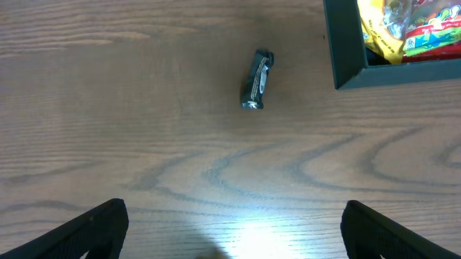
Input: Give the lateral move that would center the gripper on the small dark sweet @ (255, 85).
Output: Right: 30 mm.
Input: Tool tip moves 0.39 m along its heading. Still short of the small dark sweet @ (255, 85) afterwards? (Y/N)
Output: N.
